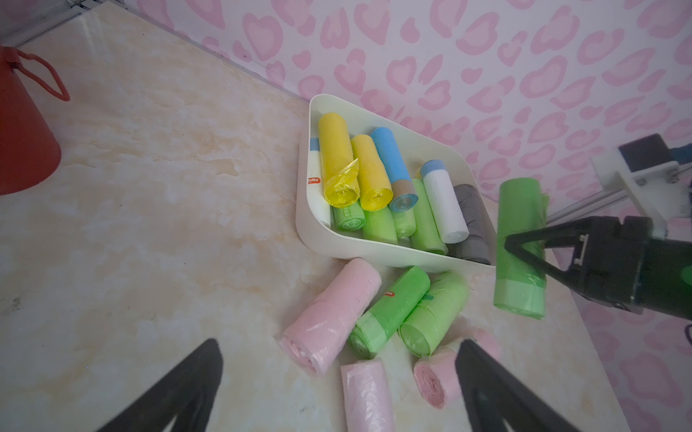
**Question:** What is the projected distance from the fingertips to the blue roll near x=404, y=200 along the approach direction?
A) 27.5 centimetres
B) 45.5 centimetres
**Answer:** A

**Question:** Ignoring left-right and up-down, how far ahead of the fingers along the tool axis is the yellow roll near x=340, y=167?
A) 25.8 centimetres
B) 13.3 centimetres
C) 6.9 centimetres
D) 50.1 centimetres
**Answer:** A

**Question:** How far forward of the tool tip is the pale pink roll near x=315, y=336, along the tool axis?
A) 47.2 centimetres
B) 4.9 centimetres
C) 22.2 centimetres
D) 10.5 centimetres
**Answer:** D

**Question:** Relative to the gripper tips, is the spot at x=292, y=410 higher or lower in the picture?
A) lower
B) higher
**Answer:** A

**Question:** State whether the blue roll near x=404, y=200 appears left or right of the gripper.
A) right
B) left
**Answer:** A

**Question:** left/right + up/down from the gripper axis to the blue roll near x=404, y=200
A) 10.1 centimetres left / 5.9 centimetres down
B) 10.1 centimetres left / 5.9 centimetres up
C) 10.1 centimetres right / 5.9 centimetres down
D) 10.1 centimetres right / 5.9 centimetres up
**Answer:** C

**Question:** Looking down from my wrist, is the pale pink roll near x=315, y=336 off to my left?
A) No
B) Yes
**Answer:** B

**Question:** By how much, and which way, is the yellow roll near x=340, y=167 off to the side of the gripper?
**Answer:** 0.2 centimetres right.

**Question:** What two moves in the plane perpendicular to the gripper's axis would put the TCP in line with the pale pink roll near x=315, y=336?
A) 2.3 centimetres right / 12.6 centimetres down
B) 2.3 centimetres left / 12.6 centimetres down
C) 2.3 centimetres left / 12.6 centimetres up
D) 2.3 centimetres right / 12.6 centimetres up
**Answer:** B

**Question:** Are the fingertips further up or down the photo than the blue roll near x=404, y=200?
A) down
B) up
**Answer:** A

